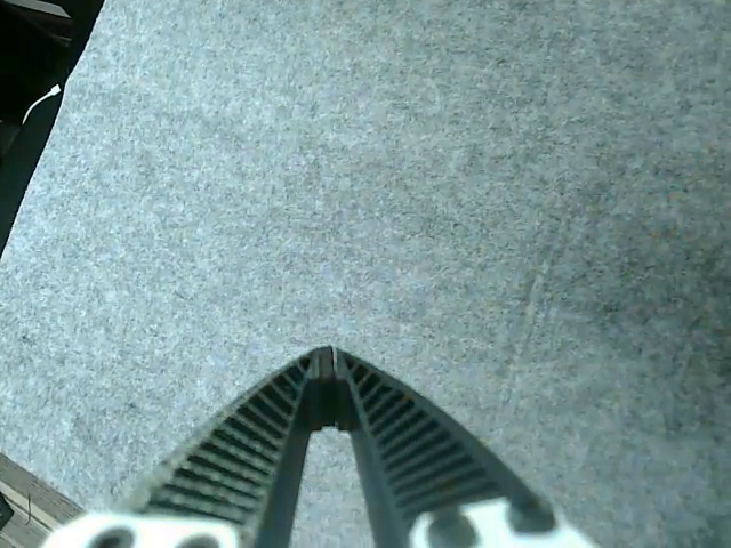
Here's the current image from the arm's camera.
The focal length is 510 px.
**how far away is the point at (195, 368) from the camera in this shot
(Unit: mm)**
It's 339 mm away.

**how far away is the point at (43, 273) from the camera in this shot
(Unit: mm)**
It's 385 mm away.

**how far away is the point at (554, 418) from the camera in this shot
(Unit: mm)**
It's 276 mm away.

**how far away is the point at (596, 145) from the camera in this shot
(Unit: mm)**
It's 287 mm away.

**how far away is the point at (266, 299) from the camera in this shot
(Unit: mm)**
It's 332 mm away.

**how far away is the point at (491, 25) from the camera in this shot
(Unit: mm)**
It's 314 mm away.

